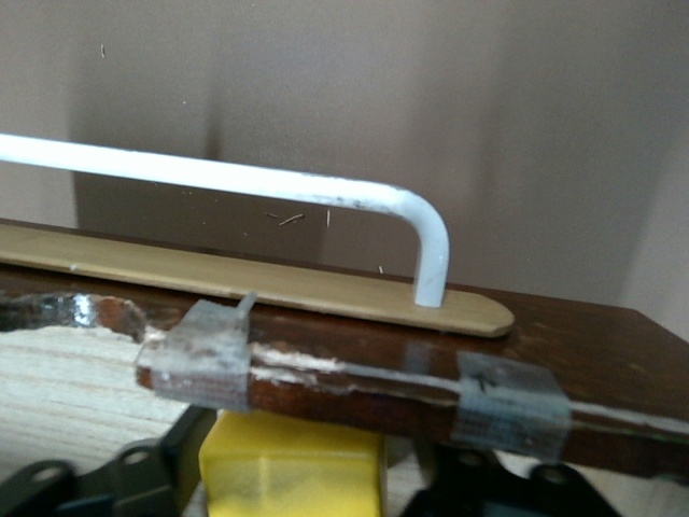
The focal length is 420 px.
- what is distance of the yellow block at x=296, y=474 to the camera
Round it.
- 0.11 m
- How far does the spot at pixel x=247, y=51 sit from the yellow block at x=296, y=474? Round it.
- 0.22 m
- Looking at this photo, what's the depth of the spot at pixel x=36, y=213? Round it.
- 0.28 m
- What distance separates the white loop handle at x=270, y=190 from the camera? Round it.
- 0.11 m
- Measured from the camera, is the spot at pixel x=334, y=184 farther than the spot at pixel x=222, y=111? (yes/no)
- no
